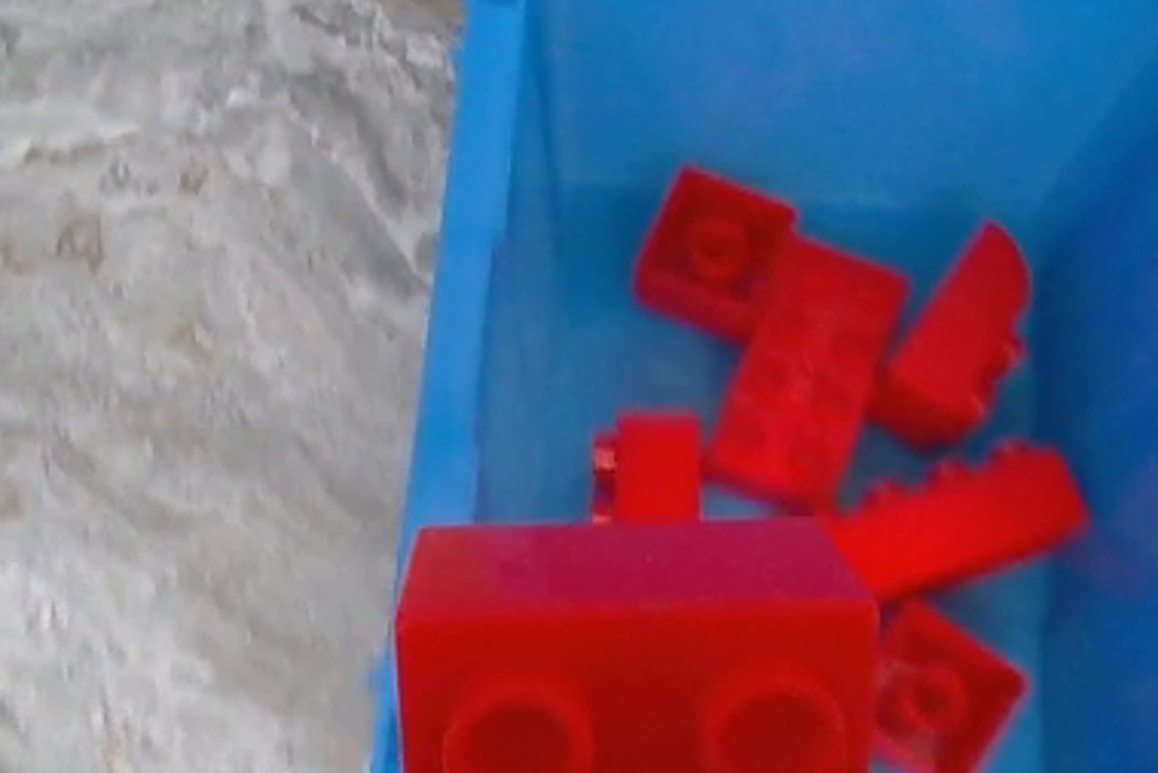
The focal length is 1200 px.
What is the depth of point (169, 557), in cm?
30.0
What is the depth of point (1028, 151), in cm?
29.2
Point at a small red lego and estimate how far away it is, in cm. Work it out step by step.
Position in the image: (798, 395)
Endpoints: (763, 499), (851, 255)
Size in pixels = sqrt((851 - 763)^2 + (499 - 255)^2) = 259 px
True size ≈ 6.6 cm
Depth = focal length * true size / size in pixels = 1200 * 6.6 / 259 = 30.6 cm
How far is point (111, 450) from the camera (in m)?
0.307
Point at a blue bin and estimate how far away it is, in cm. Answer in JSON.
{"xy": [1104, 56], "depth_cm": 25.7}
